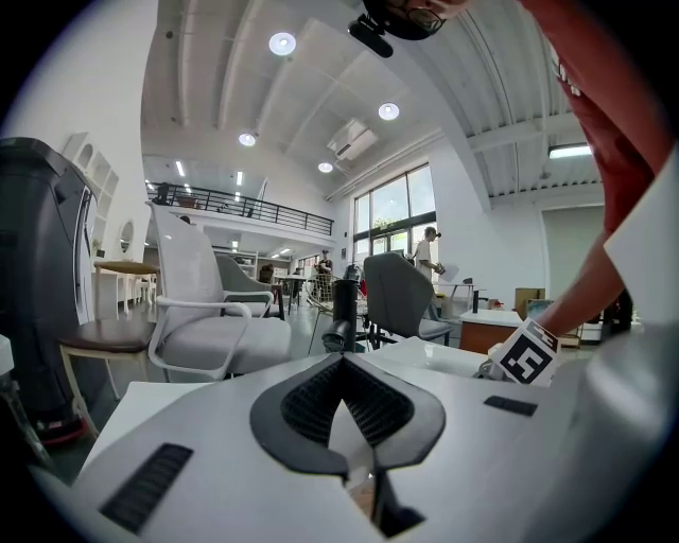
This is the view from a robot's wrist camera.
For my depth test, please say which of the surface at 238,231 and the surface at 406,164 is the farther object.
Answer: surface at 238,231
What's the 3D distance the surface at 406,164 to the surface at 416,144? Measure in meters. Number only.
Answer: 0.60
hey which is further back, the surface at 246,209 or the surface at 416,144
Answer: surface at 246,209
